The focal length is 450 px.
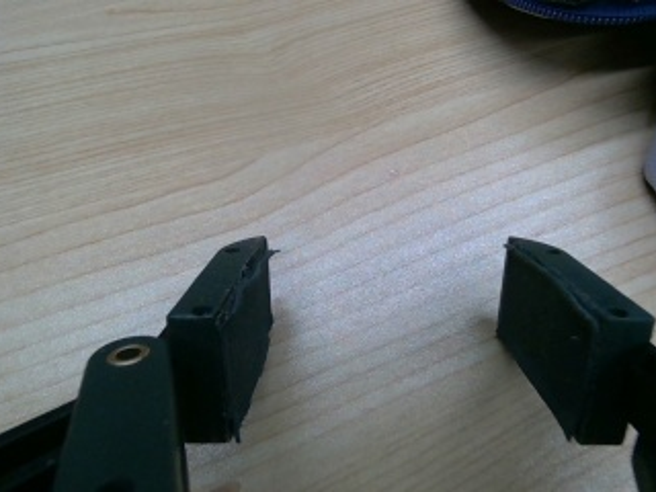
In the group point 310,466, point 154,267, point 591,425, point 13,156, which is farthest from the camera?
point 13,156

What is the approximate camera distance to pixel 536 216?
4.81 inches

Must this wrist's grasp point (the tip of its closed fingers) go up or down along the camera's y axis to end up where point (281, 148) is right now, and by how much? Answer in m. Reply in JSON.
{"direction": "up", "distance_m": 0.037}

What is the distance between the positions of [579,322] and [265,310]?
56 millimetres

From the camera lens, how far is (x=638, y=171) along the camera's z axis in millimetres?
129

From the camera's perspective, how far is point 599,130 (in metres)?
0.138

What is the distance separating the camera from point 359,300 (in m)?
0.111

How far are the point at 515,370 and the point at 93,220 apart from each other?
0.384 feet

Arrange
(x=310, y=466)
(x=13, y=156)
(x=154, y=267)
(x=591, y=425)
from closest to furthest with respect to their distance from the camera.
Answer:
(x=591, y=425), (x=310, y=466), (x=154, y=267), (x=13, y=156)

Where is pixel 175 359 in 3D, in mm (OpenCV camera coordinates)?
(-23, 17, 67)

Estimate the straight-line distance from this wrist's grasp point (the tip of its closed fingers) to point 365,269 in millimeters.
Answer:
4

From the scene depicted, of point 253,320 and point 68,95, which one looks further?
point 68,95

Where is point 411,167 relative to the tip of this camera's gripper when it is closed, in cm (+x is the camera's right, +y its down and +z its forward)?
(1.1, -3.1, 1.9)

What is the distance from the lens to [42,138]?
143 mm

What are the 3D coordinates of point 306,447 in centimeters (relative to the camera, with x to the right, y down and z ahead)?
(-0.4, 4.3, 9.4)

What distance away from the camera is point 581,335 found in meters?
0.066

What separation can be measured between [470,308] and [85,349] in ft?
0.306

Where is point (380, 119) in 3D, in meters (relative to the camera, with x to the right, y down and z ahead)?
(0.017, -0.040, 0.142)

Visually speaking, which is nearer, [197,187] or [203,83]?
[197,187]

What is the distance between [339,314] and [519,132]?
8.3 centimetres

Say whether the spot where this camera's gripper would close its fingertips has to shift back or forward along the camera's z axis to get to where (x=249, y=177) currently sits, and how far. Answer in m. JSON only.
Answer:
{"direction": "forward", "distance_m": 0.019}

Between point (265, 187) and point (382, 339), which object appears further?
point (265, 187)

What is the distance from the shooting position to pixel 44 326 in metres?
0.110

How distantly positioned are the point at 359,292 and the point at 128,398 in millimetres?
65

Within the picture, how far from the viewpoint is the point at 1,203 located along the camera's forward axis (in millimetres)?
130

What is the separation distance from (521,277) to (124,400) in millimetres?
69

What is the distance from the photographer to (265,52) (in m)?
0.161
